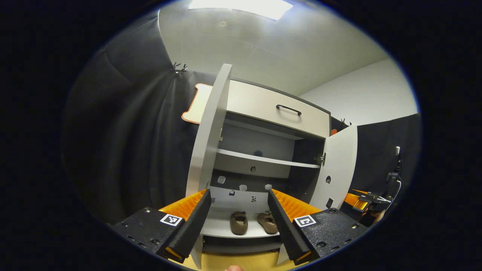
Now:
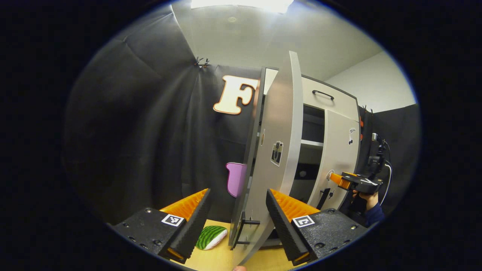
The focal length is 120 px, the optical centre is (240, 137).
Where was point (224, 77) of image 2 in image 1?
[197, 85]
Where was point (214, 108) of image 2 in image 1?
[183, 117]
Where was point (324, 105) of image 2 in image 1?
[287, 121]
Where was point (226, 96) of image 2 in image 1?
[195, 105]
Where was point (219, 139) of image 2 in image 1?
[185, 147]
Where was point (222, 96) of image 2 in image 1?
[192, 105]
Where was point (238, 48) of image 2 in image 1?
[224, 53]
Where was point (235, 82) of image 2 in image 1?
[206, 91]
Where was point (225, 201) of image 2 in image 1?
hidden
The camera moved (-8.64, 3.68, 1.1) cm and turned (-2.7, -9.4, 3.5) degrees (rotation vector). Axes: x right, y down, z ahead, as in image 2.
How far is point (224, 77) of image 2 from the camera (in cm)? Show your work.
Same point in image 1: (197, 85)
Lens distortion: too large to triangulate
Depth ≈ 70.3 cm
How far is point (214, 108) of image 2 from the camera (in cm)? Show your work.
Same point in image 1: (183, 117)
Lens distortion: too large to triangulate
Depth ≈ 66.9 cm
